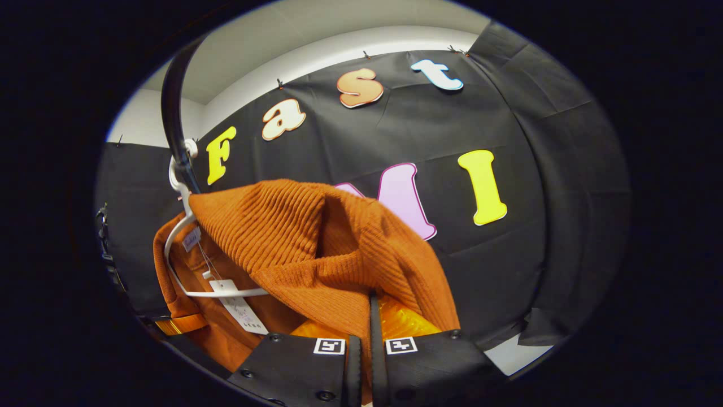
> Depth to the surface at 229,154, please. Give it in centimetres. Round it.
69
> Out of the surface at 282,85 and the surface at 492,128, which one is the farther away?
surface at 282,85
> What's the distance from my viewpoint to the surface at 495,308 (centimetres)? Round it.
50
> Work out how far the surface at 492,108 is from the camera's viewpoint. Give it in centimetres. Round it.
53
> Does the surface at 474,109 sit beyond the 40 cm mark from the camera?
yes
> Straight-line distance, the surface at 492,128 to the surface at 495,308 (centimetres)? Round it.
86
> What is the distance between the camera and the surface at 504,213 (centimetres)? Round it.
51
